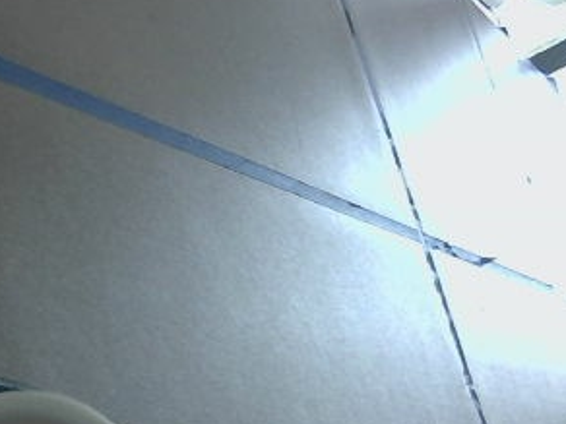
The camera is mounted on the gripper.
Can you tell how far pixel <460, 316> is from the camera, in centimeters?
It's roughly 60.9 centimeters from the lens.

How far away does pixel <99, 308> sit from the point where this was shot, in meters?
The depth is 0.299 meters.

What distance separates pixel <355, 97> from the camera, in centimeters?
Estimated at 60.7 centimeters.

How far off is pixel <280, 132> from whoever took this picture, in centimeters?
48.2 centimeters, roughly.

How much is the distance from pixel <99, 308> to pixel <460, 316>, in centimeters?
~35.9 centimeters

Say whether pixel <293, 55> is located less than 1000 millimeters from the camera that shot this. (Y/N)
Y

